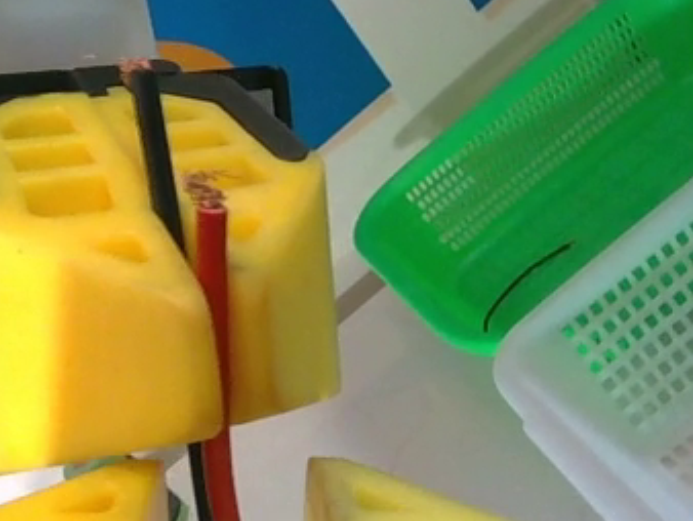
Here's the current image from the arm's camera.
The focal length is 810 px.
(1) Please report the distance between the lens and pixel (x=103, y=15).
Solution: 14.6 centimeters or so.
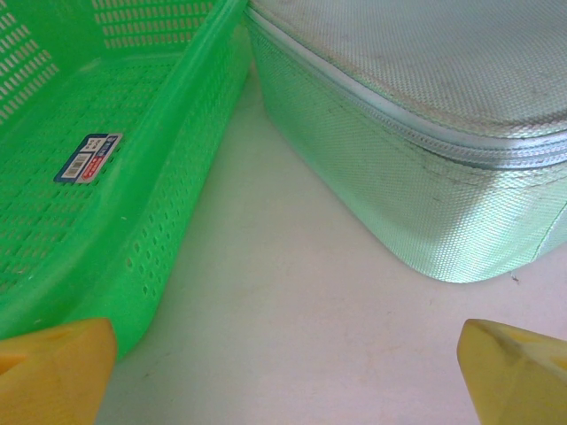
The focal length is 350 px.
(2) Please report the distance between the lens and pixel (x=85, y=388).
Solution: 8.3 centimeters or so.
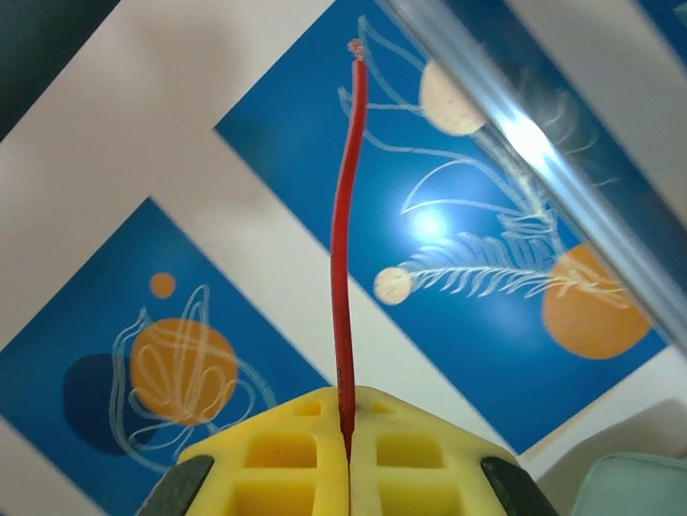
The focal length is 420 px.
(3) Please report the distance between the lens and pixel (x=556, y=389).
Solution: 57.5 centimeters or so.
